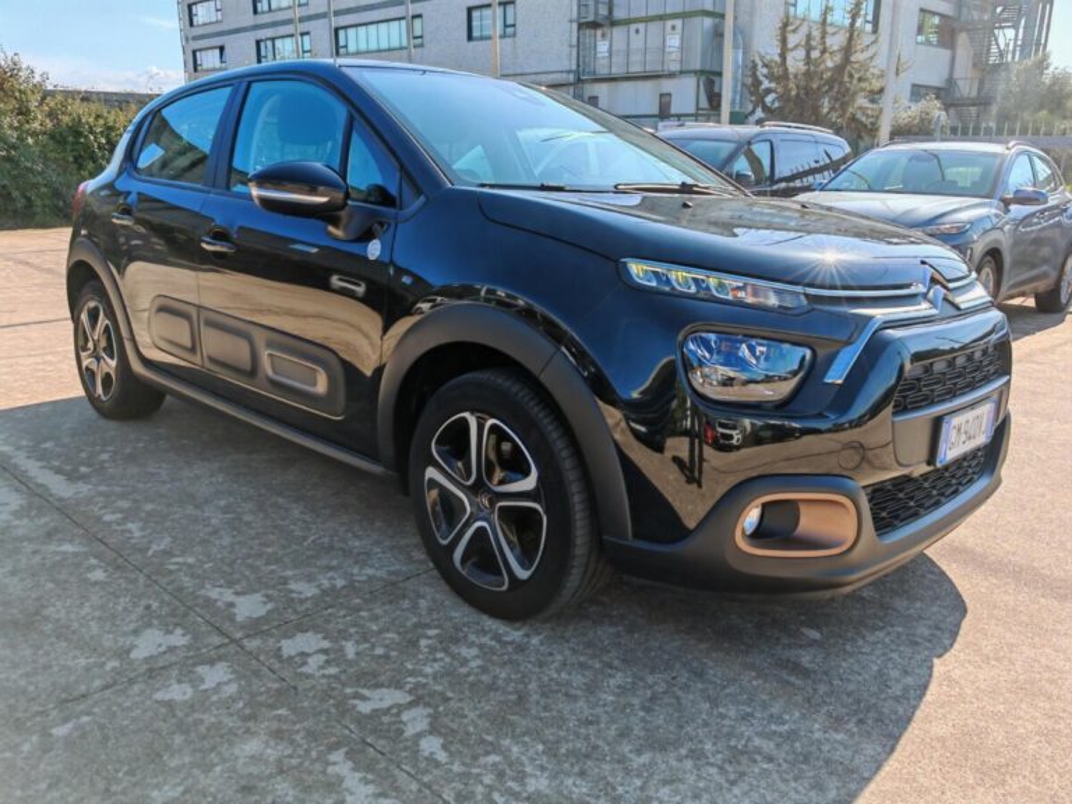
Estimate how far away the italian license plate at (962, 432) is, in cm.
198.5
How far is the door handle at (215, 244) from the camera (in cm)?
266.8
